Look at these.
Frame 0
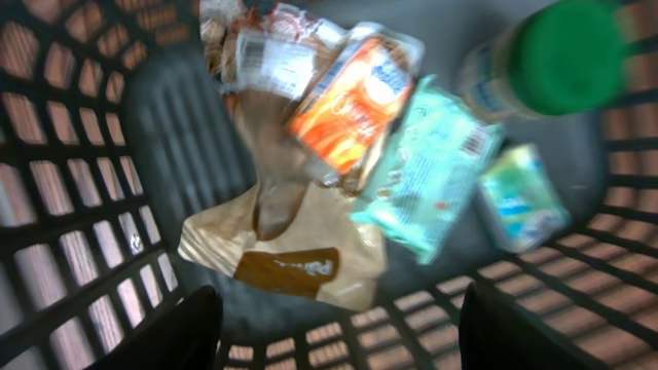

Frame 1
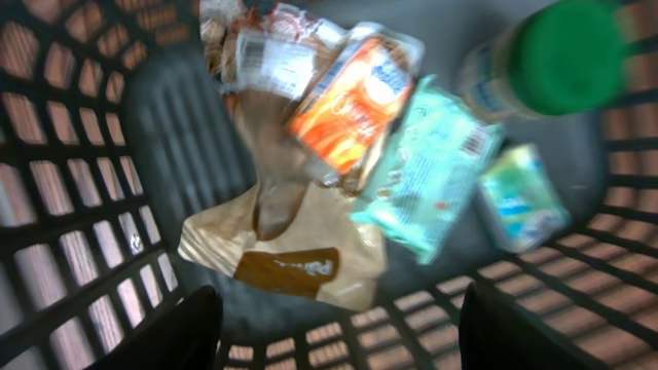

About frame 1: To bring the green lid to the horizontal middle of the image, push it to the left.
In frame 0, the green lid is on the right.
